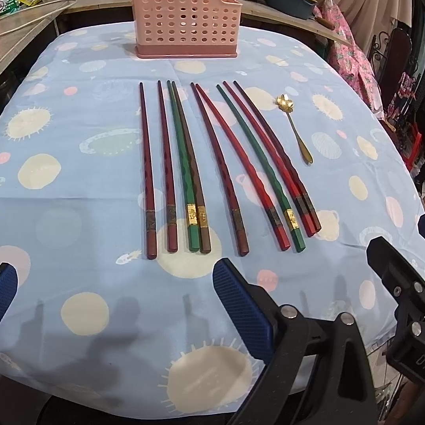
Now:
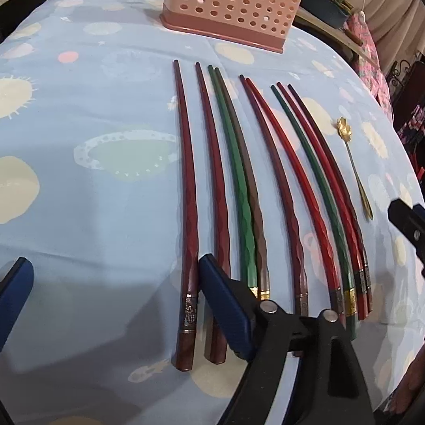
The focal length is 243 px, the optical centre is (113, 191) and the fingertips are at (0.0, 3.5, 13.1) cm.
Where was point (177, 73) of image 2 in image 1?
[141, 92]
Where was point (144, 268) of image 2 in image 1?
[121, 198]
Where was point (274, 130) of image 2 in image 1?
[213, 115]
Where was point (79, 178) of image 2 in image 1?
[84, 159]
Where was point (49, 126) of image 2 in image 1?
[63, 134]
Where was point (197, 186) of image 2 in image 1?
[152, 153]
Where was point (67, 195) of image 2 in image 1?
[76, 168]
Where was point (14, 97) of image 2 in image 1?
[38, 120]
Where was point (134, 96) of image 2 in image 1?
[114, 110]
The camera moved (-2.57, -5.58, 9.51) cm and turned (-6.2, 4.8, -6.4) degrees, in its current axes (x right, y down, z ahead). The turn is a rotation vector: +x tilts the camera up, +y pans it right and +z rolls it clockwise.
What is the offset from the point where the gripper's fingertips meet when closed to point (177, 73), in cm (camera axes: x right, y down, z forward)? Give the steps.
Same point in image 1: (141, 92)
Lens distortion: large, but it mostly cancels out here
Corrected for the turn = (141, 92) rotated by (6.2, -4.8, 6.4) degrees = (134, 64)
Disparity in x = 134 − 177 = -43 px
Pixels from centre = 134 − 113 = 21 px
Depth = (focal length × move right − pixels from centre × move ahead) ÷ disparity = (243 × (-2.57) − 21 × 9.51) ÷ (-43) = (-624.51 − 199.71) ÷ (-43) = -824.22 ÷ (-43) = 19.2 cm
Right of the camera ≈ 5.7 cm
Down from the camera ≈ -10.4 cm
Offset = (right, down, depth) − fingertips = (5.7, -10.4, 19.2) − (0.0, 3.5, 13.1) = (5.7, -13.9, 6.1) cm
Is that point where the fingertips would close? no
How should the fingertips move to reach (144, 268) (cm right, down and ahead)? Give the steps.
Same point in image 1: (121, 198)
Lens distortion: small
Corrected for the turn = (121, 198) rotated by (6.2, -4.8, 6.4) degrees = (101, 171)
Disparity in y = 171 − 268 = -97 px
Pixels from centre = 171 − 191 = -20 px
Depth = (focal length × move down − pixels from centre × move ahead) ÷ disparity = (243 × (-5.58) − (-20) × 9.51) ÷ (-97) = (-1355.94 − (-190.2)) ÷ (-97) = -1165.74 ÷ (-97) = 12.0 cm
Right of the camera ≈ 1.6 cm
Down from the camera ≈ 4.0 cm
Offset = (right, down, depth) − fingertips = (1.6, 4.0, 12.0) − (0.0, 3.5, 13.1) = (1.6, 0.5, -1.1) cm
Is that point where the fingertips would close? yes
